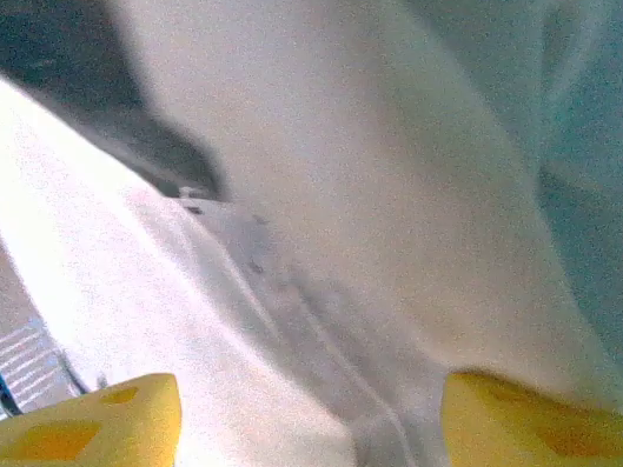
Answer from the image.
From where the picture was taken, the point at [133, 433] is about 7.1 centimetres away.
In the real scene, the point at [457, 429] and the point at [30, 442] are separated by 7.2 centimetres, point to point.
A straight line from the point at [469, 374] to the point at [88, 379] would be 16.0 centimetres long.
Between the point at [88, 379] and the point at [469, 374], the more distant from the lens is the point at [88, 379].
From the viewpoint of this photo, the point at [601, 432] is 6.9 centimetres away.
